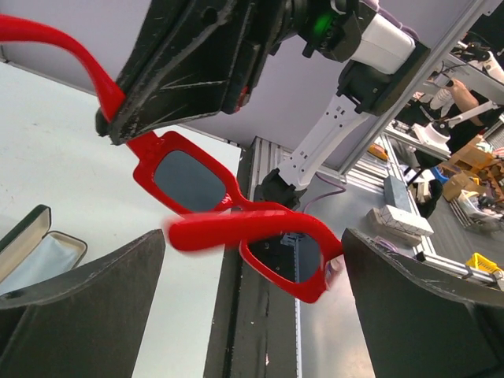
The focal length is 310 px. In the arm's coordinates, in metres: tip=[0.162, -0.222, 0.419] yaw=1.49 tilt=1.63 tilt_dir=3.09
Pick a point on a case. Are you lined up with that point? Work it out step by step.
Case: pixel (30, 231)
Going straight down, the gripper lands: below the picture
Offset right in the picture: about -0.223 m
Offset up in the picture: about 0.175 m
Picture right, in the arm's axes = (cos(yaw), sin(yaw)) = (cos(1.49), sin(1.49)) = (0.081, 0.997)
Picture up, in the arm's axes = (-sin(yaw), cos(yaw)) = (-0.997, 0.081)
Move = offset right * picture right + offset up * picture up = -0.223 * (0.081, 0.997) + 0.175 * (-0.997, 0.081) = (-0.193, -0.208) m
Goal = tip + move = (0.162, -0.222) + (-0.193, -0.208) = (-0.031, -0.430) m
Distance to move = sqrt((-0.193)^2 + (-0.208)^2) = 0.284 m
Lined up (within 0.02 m)? 0.284 >= 0.02, so no
